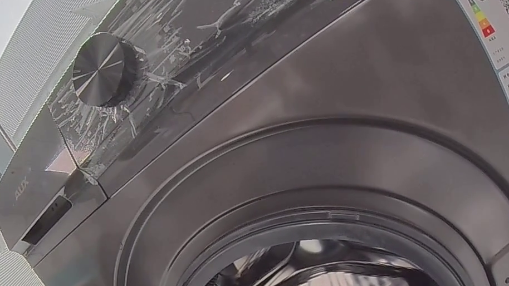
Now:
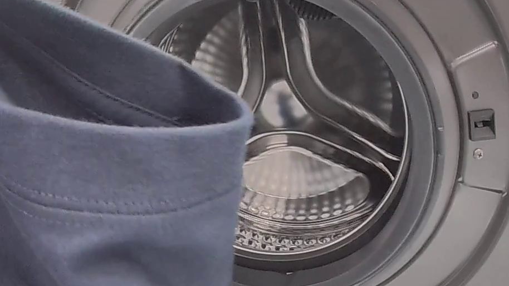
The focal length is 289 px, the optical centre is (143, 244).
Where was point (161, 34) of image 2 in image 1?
[228, 265]
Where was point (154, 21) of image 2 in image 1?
[224, 263]
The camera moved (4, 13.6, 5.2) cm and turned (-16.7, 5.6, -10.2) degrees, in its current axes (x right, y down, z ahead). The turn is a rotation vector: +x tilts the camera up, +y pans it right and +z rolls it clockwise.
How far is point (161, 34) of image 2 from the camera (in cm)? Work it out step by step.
Match in image 1: (228, 265)
Lens distortion: too large to triangulate
Depth ~ 21.6 cm
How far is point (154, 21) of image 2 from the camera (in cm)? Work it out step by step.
Match in image 1: (224, 263)
Lens distortion: too large to triangulate
Depth ~ 19.9 cm
